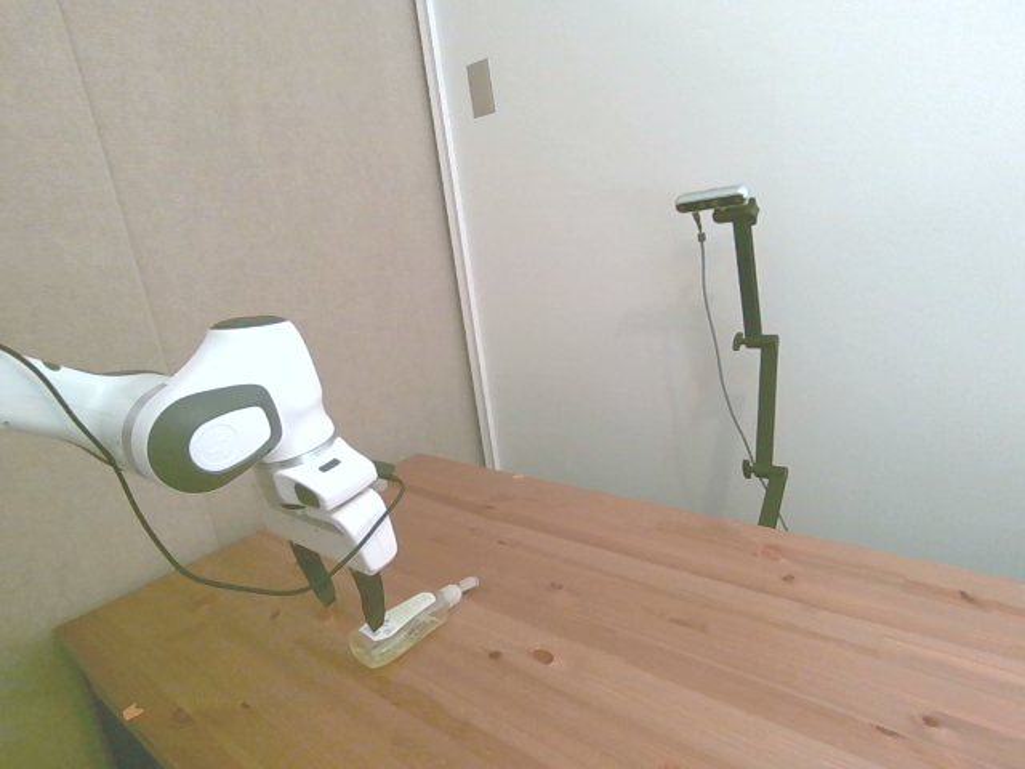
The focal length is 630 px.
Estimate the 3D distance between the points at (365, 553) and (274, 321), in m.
0.233
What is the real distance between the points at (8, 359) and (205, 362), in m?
0.143
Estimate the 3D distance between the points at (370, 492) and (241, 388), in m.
0.156
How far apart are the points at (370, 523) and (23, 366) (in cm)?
31.4
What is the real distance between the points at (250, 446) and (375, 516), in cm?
13.5
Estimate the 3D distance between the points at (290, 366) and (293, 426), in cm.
5.8
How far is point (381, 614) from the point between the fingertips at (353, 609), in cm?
5.0
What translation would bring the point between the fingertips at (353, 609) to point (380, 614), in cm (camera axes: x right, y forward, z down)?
3.8, -3.2, -0.6
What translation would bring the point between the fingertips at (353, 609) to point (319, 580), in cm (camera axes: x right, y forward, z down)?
-4.1, 0.9, -3.0
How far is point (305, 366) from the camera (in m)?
0.599
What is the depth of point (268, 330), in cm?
57.2
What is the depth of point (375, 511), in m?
0.607
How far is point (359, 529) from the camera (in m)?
0.592
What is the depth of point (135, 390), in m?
0.561
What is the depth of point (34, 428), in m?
0.527
